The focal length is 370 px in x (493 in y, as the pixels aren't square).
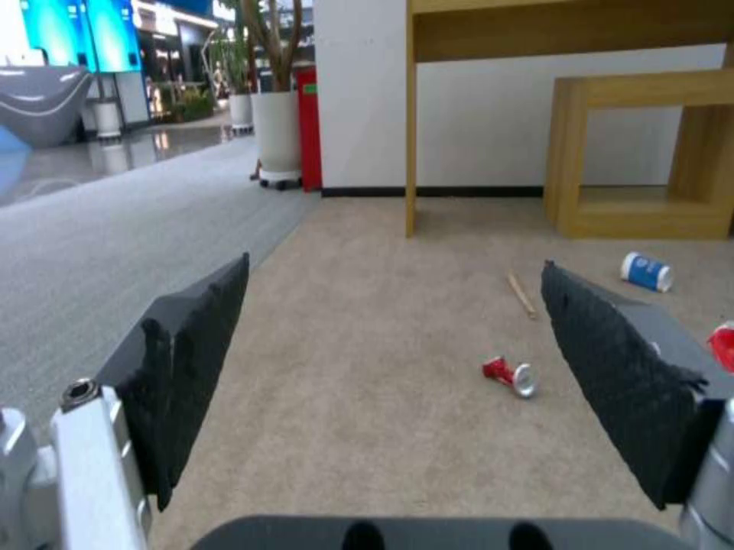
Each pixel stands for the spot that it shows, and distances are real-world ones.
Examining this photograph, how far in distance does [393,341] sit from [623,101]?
118.3 cm

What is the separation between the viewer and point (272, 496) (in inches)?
26.08

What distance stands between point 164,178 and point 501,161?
2742 millimetres

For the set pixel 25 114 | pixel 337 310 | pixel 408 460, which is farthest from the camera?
pixel 25 114

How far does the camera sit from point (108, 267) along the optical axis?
1.549 m

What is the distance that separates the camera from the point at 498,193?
2.192 meters

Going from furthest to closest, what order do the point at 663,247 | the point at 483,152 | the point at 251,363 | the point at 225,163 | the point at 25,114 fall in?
the point at 25,114, the point at 225,163, the point at 483,152, the point at 663,247, the point at 251,363

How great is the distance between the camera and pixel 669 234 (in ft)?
4.925

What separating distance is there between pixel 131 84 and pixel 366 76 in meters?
6.777

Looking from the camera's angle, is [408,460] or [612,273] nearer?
[408,460]

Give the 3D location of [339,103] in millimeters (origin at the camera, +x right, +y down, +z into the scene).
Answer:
(-153, -770, 2201)

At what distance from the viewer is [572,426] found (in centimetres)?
74.8

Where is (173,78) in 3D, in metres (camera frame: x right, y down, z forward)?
(-3.728, -2.910, 7.218)

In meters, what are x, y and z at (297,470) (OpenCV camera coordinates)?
(-0.128, 0.273, 0.704)

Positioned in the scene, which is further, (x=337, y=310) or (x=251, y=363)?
(x=337, y=310)

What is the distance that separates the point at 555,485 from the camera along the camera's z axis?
2.112 ft

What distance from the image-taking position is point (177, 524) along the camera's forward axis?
62.7cm

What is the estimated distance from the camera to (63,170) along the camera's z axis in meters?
3.774

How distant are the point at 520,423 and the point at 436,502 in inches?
9.57

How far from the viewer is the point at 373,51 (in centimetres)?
210.2

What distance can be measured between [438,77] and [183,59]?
22.564ft

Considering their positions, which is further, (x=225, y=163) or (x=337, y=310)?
(x=225, y=163)

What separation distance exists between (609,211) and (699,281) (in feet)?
1.324
